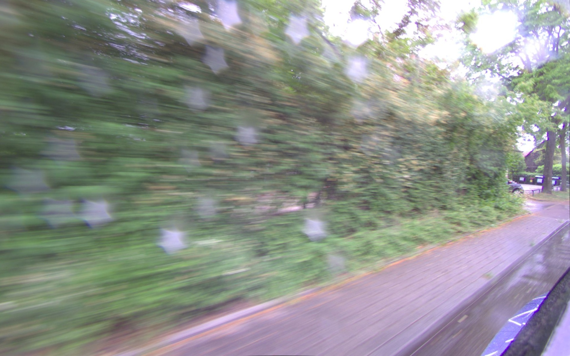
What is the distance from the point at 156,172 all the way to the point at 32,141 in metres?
0.95

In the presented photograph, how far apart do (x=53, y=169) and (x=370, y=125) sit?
4.43m

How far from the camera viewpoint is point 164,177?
2.87 metres

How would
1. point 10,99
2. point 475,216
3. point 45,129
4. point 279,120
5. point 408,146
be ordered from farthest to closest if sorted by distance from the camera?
point 475,216 → point 408,146 → point 279,120 → point 45,129 → point 10,99

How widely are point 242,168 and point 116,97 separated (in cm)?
146

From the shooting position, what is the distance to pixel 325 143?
4.73 m

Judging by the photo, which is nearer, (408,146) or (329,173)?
(329,173)

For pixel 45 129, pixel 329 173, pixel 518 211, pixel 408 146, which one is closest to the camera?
pixel 45 129

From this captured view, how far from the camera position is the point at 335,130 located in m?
4.87

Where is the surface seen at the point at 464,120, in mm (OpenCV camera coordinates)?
(4332, -1235, 6966)

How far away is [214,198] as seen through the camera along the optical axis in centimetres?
329

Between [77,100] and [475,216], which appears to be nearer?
[77,100]

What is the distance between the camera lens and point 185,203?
9.90ft

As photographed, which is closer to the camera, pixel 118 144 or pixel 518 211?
pixel 118 144

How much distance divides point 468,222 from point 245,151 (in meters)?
5.94

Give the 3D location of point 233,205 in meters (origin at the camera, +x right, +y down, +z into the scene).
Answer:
(-0.55, 0.35, 3.42)

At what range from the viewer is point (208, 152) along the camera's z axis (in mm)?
3184

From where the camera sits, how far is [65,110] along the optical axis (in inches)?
92.4

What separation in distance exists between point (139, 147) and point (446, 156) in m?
7.40

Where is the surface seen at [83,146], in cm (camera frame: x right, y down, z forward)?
(-162, -22, 242)

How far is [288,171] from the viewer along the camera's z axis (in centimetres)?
419

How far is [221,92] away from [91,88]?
3.93 ft

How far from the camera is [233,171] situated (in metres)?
3.43
